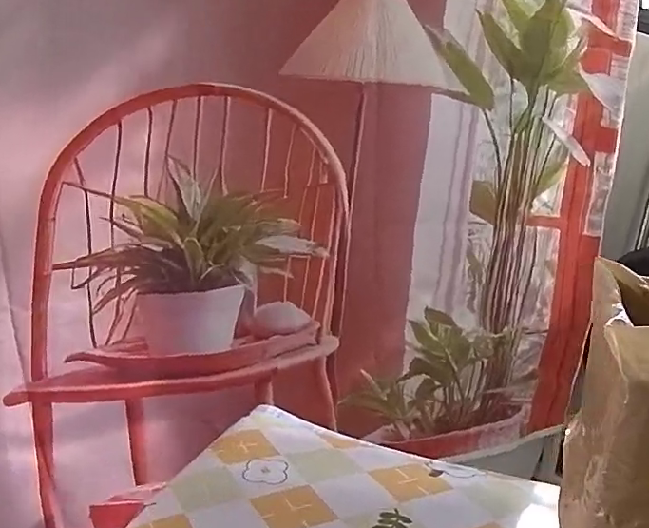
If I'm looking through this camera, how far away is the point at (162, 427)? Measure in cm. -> 89.5 cm
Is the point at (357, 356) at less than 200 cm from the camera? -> yes
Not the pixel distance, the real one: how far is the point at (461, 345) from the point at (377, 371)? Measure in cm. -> 15.0 cm
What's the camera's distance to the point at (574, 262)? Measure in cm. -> 114.6 cm
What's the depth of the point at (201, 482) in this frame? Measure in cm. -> 57.6 cm
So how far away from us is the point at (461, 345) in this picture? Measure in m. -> 1.090 m
